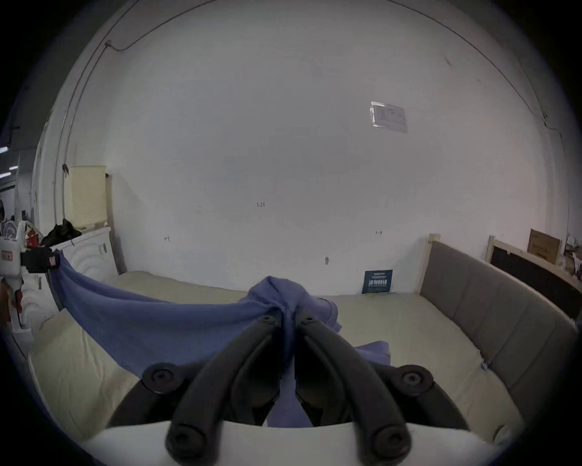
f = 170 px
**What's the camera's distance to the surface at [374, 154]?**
About 29.2 inches.

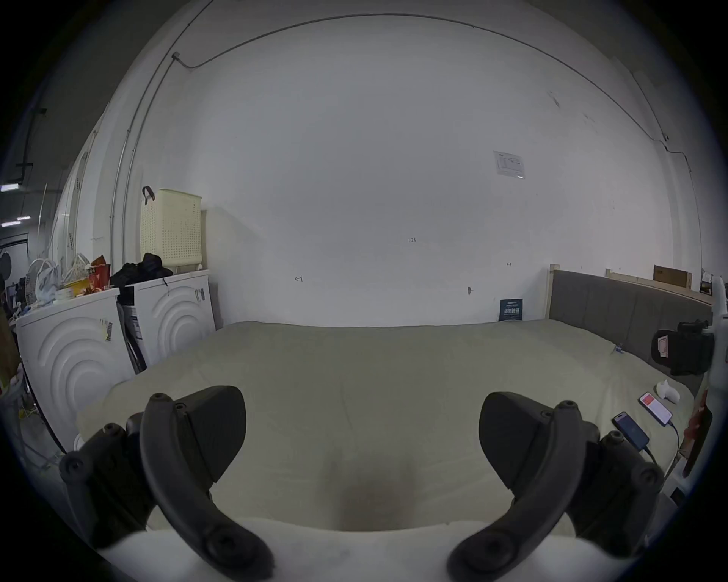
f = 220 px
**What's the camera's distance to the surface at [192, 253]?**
About 41.5 inches.

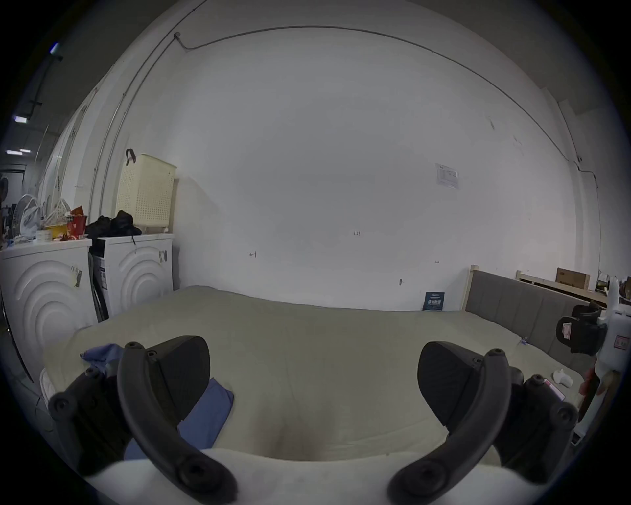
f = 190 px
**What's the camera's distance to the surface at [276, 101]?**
About 40.9 inches.

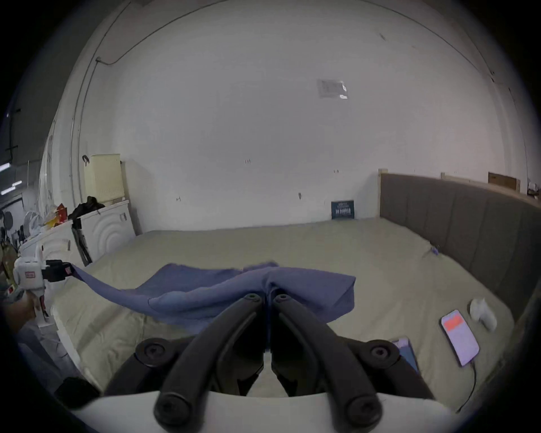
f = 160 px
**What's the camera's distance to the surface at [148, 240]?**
About 39.8 inches.

